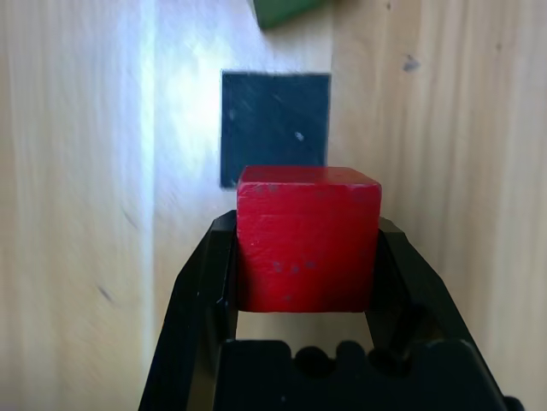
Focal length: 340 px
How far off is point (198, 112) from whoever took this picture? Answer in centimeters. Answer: 15.7 centimeters.
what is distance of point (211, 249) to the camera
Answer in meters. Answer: 0.099 meters.
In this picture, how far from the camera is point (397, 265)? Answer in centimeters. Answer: 9.2 centimeters.
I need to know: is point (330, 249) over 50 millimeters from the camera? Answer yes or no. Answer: Yes.
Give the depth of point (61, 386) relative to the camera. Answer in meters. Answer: 0.165 meters.
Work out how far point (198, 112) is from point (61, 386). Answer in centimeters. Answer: 15.0 centimeters.
